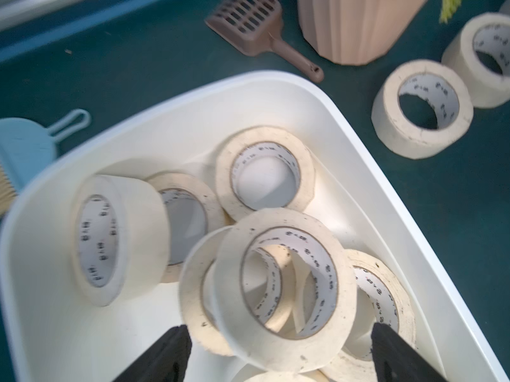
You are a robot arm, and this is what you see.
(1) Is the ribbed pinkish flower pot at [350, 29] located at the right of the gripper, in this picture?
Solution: Yes.
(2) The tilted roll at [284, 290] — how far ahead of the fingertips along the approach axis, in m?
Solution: 0.094
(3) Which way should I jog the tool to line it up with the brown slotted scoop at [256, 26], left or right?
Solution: left
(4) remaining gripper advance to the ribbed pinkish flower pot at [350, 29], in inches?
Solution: 9.9
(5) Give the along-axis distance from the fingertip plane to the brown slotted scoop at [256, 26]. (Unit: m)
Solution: 0.306
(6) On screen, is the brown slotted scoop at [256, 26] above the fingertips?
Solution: Yes.
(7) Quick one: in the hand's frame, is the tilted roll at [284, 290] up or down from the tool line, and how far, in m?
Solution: 0.090 down
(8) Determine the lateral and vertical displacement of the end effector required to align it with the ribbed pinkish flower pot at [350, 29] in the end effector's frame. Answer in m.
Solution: 0.082 right / 0.142 up
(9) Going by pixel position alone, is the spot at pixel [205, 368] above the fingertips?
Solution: No.
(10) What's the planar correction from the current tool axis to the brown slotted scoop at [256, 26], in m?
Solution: 0.035 left / 0.154 up
